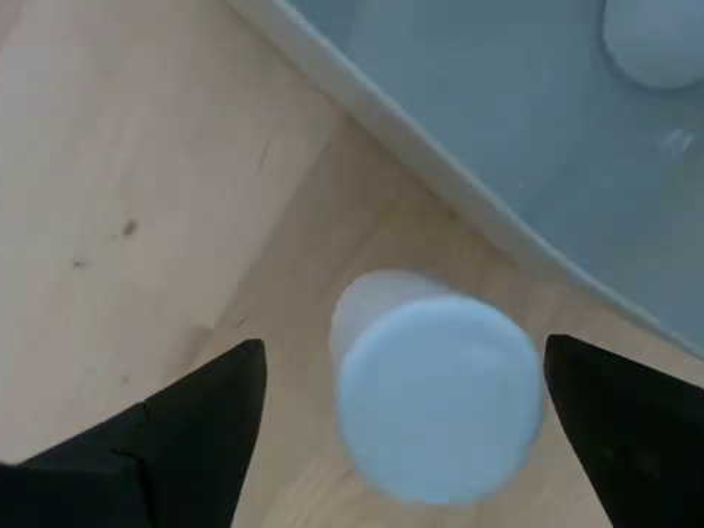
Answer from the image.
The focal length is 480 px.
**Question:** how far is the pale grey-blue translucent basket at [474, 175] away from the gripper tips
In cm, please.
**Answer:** 6.6

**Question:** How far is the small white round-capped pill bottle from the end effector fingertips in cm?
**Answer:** 3.1

